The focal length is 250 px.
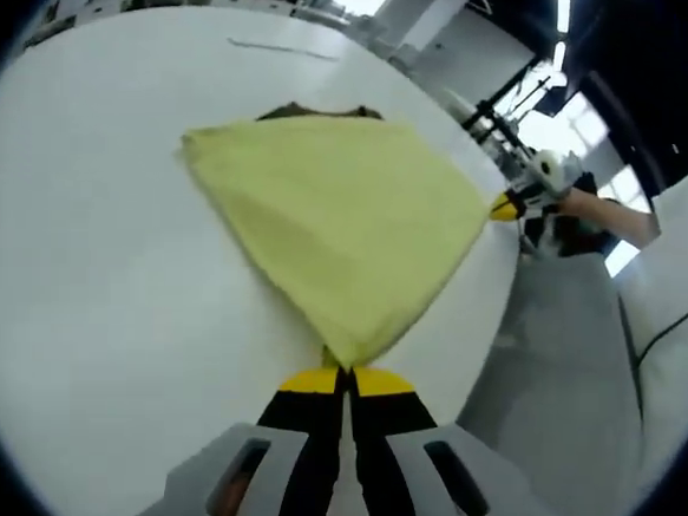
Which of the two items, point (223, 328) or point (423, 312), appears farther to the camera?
point (423, 312)

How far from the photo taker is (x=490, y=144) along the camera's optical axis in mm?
1707

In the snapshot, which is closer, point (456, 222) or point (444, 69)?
point (456, 222)

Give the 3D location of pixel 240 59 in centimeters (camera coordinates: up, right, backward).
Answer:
(29.1, -15.2, -25.7)

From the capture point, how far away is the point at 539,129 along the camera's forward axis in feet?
8.521

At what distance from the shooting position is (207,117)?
0.170 meters

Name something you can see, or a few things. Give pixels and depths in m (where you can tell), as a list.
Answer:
- yellow garment (336, 220): 0.170 m
- white table (86, 268)

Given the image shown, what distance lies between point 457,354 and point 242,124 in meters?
0.252

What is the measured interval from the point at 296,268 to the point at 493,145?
2241 millimetres

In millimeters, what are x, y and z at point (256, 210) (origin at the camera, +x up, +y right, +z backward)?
(28, -52, -141)

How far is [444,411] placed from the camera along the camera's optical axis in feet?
0.469

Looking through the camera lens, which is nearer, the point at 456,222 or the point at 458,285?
the point at 458,285

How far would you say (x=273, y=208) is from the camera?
147mm

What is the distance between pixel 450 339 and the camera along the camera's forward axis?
7.10 inches

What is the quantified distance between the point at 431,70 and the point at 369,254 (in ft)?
17.806

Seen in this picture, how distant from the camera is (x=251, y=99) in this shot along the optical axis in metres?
0.213

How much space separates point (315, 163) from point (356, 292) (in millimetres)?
112

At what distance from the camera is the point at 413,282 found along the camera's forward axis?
17.3cm
